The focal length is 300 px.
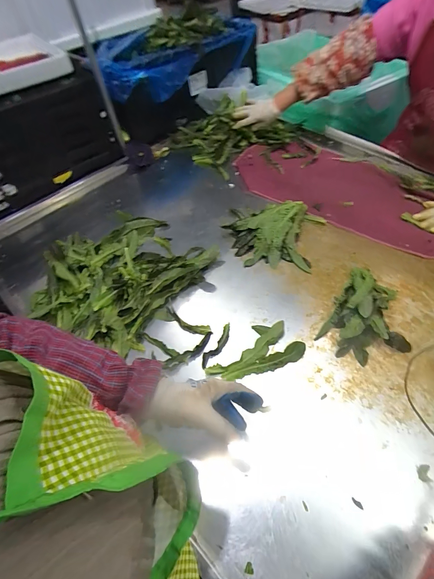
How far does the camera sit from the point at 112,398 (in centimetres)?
37.6

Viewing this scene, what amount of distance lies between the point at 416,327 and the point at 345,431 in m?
0.280

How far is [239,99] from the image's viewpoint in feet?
3.496

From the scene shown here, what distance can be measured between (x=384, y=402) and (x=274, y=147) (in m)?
0.852

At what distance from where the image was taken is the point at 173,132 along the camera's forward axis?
1.083 m

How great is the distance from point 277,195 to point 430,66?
47.8 centimetres

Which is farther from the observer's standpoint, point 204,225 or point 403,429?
point 204,225

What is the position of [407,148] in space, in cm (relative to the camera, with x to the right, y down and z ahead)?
(57.2, -41.9, 89.5)

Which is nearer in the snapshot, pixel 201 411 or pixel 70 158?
pixel 201 411

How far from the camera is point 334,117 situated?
107.8cm

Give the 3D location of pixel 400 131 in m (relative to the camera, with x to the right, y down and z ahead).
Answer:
(0.547, -0.466, 0.893)

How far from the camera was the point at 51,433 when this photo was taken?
247mm

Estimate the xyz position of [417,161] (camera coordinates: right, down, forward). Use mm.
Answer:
(605, -382, 897)

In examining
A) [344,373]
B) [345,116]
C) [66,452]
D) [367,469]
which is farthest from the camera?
[345,116]

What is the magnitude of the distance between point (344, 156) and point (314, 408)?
0.830 m

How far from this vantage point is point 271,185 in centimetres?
96.2

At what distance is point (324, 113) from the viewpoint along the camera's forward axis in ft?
3.486

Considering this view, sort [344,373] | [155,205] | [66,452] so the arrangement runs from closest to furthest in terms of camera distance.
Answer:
1. [66,452]
2. [344,373]
3. [155,205]

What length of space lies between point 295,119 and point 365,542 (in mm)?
1202

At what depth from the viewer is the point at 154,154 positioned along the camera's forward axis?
41.47 inches

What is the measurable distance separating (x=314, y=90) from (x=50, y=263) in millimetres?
849

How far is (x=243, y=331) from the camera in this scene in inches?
25.11

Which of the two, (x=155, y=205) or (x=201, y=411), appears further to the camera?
(x=155, y=205)
